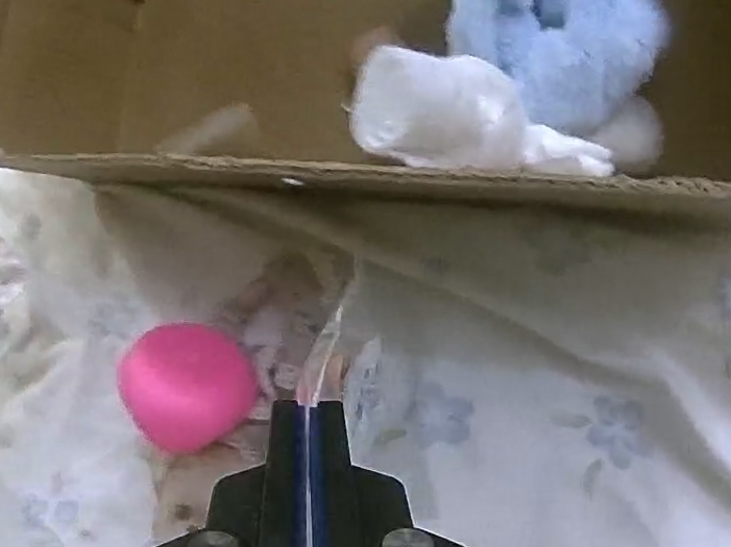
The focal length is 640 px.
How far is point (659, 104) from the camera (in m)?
0.187
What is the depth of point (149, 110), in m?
0.290
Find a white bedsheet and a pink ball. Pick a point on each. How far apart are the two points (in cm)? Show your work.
White bedsheet: at (551, 431), depth ≈ 18.2 cm
Pink ball: at (186, 380), depth ≈ 19.1 cm
Offset across the image ≈ 11.3 cm
Depth offset = 19.1 - 18.2 = 0.9 cm
Total distance = √(offset across the image² + depth offset²) = √(11.3² + 0.9²) = 11.3 cm
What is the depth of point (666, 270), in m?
0.168
